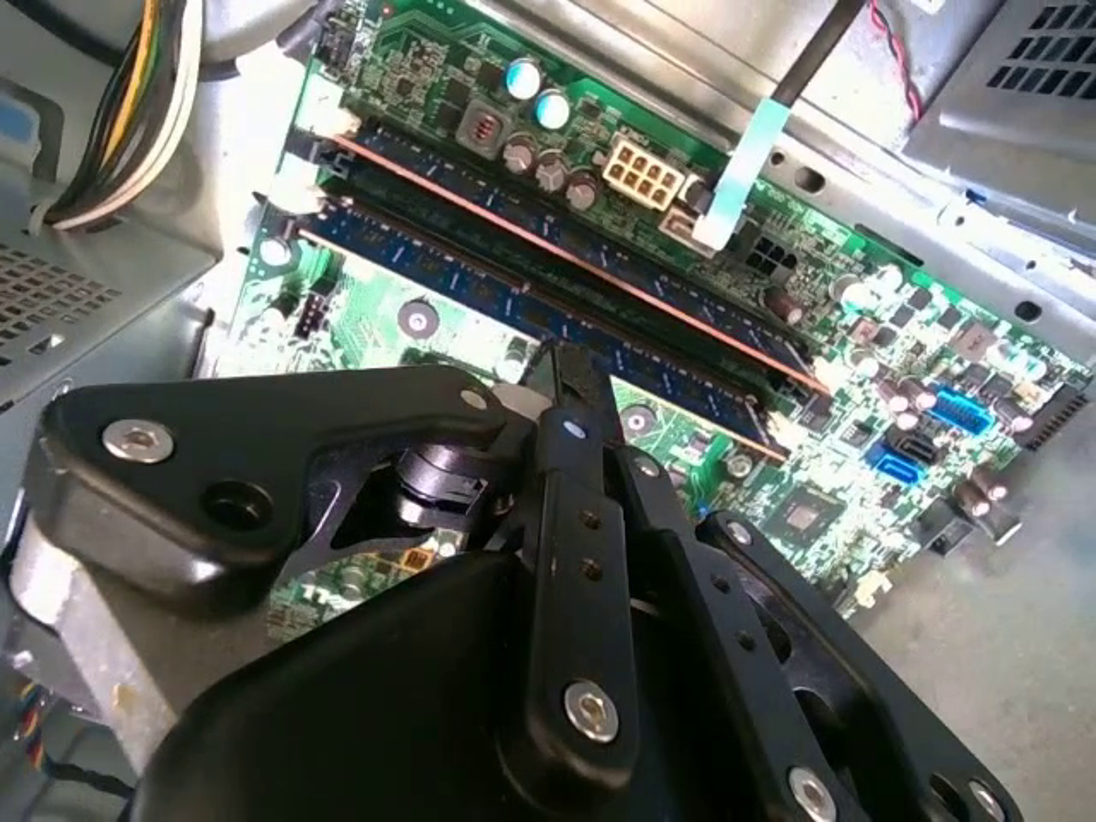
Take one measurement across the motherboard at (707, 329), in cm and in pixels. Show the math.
True span ≈ 24.1 cm
Endpoints: (283, 167), (1022, 449)
Span in the image = √((1022 - 283)² + (449 - 167)²) = 791 px
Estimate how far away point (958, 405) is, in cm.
21.0
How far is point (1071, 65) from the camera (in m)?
0.139
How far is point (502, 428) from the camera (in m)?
0.116
